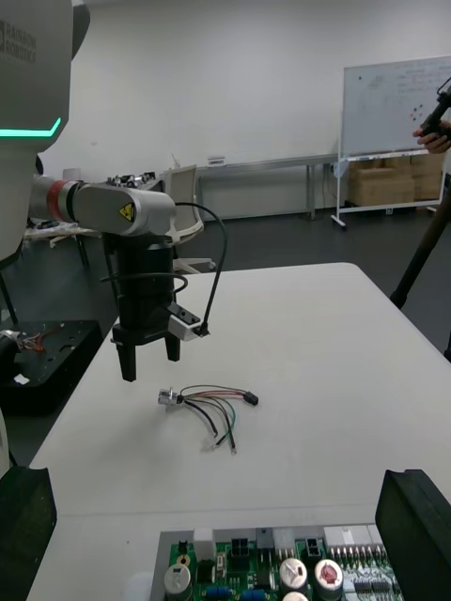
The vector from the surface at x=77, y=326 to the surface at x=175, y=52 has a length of 11.4 ft.
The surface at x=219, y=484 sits 1.6 ft from the camera.
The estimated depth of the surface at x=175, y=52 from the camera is 13.4 ft.
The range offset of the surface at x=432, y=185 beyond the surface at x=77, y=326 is 6.7 ft.
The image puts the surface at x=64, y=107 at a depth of 1.0 ft.
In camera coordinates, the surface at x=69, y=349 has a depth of 6.6 ft.
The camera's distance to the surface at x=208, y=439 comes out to 1.8 ft.
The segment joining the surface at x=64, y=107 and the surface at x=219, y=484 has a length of 1.5 ft.
